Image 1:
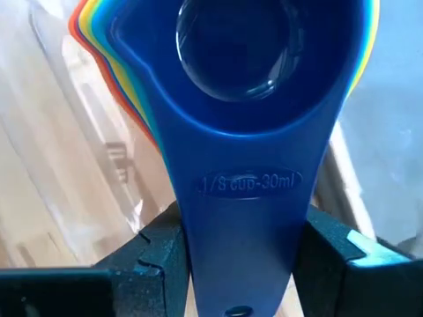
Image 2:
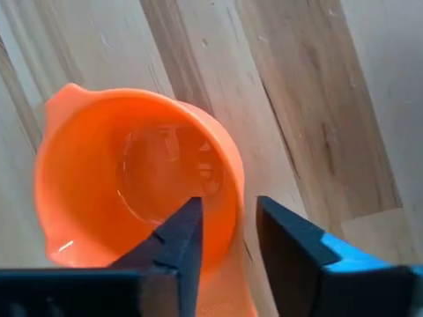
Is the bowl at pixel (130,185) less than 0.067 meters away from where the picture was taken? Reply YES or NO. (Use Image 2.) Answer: NO.
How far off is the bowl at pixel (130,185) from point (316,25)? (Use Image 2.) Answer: 0.119 meters.
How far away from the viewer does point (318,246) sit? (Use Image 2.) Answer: 0.068 meters.
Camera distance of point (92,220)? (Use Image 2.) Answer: 0.124 meters.
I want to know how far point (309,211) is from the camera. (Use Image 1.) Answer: 0.089 meters.
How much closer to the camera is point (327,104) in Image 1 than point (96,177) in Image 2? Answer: 0.058 meters.
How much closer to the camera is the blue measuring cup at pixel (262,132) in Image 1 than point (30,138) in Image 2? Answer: 0.101 meters.
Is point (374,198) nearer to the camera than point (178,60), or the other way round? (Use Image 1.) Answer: Point (178,60).
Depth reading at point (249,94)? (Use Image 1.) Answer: 0.079 meters.
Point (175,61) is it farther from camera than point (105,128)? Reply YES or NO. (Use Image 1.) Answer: NO.
